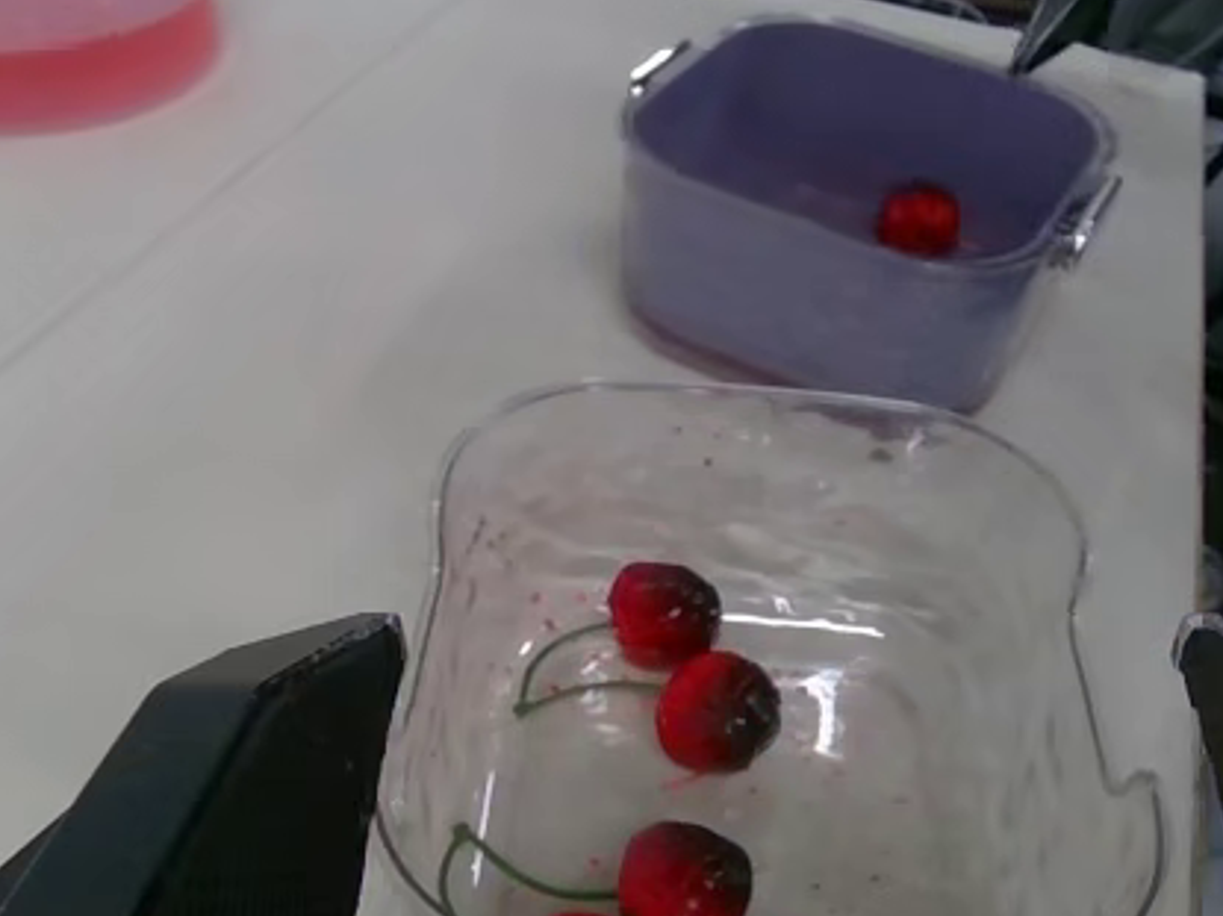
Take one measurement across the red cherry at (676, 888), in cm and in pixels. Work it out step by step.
True span: about 2.9 cm
Edge pixels: (620, 888), (750, 888)
Apparent span = 750 - 620 = 130 px
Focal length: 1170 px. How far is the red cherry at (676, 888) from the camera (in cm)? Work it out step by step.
Distance from the camera = focal length * true span / apparent span = 1170 * 2.9 / 130 = 26.1 cm
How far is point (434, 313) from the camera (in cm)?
42.3
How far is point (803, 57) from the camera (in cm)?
46.2
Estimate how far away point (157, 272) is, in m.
0.425
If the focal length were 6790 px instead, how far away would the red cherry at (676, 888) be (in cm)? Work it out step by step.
Distance from the camera = focal length * true span / apparent span = 6790 * 2.9 / 130 = 151.5 cm
